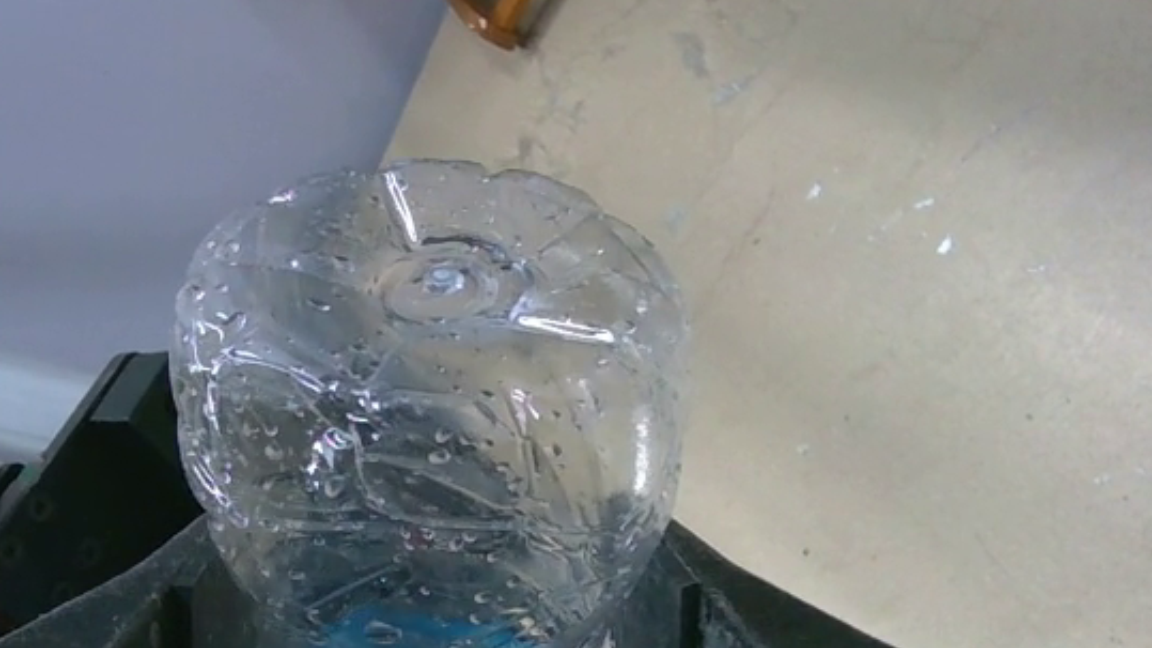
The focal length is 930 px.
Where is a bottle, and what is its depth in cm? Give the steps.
Location: (426, 341)
Endpoints: (212, 533), (661, 533)
Size in pixels = 661 - 212 = 449 px
Real size ~ 5.7 cm
Depth = focal length * real size / size in pixels = 930 * 5.7 / 449 = 11.8 cm
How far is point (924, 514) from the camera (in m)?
0.356
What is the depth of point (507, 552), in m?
0.114
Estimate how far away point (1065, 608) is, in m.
0.311
